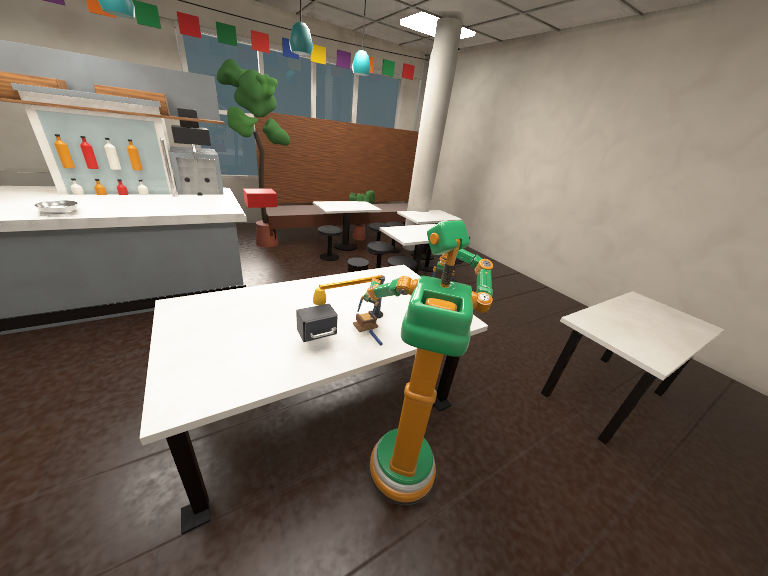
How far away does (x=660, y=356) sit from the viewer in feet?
6.73

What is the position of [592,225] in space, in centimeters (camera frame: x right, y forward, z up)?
(290.9, 412.2, 87.2)

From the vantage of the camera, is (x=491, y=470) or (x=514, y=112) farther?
(x=514, y=112)

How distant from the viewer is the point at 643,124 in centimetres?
349.9

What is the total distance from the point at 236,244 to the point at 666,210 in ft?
16.16

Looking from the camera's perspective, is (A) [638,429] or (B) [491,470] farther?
(A) [638,429]

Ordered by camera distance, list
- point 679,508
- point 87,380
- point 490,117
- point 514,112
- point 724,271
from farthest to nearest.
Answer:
point 490,117, point 514,112, point 724,271, point 87,380, point 679,508

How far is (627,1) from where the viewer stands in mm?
3143

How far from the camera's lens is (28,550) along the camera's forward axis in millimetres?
1407

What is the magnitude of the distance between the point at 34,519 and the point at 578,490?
122.35 inches

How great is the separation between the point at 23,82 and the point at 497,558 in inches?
199.36

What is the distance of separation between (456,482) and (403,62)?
7095mm

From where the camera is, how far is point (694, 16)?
303.3 centimetres

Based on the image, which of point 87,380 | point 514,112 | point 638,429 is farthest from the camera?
point 514,112

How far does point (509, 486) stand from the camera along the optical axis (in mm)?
1926

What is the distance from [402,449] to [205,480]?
1.20 meters

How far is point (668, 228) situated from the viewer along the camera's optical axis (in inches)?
136.03

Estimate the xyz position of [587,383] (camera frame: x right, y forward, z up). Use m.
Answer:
(1.981, 2.876, -0.930)

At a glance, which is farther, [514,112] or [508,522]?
[514,112]

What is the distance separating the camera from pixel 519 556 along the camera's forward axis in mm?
1603

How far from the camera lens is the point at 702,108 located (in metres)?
3.08

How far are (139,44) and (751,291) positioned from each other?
800.5 centimetres

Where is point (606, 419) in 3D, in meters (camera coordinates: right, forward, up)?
(1.889, 2.509, -1.117)
